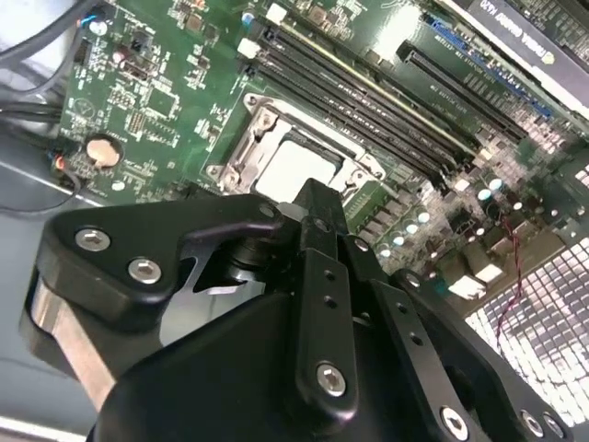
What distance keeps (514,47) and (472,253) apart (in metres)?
0.175

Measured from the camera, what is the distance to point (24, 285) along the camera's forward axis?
19.2 centimetres

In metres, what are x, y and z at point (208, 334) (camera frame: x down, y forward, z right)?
(0.023, 0.071, -0.017)

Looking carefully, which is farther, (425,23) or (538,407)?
(425,23)

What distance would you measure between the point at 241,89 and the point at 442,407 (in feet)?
0.621

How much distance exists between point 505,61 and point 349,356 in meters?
0.122

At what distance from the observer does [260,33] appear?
0.176 m

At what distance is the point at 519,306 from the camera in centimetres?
24.1

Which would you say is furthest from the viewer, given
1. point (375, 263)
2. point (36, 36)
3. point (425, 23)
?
point (425, 23)

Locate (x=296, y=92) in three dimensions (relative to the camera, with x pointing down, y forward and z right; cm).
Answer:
(-7.1, 20.6, 0.2)

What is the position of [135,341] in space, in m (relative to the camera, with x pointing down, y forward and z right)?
(0.024, 0.070, -0.031)

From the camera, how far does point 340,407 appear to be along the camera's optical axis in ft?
0.199

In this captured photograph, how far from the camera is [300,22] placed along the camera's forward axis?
185 mm

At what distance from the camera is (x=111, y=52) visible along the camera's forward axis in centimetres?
19.9

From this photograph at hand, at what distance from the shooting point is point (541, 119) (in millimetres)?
216

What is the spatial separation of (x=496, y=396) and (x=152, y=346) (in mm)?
78

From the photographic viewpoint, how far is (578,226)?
228 millimetres

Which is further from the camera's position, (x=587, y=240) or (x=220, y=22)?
(x=587, y=240)

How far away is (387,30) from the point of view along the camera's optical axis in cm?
18.8

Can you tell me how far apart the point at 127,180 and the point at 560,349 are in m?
0.290

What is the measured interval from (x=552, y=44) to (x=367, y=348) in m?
0.126

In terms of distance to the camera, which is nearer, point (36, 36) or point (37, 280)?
point (37, 280)

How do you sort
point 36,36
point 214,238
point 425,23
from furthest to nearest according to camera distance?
1. point 425,23
2. point 36,36
3. point 214,238
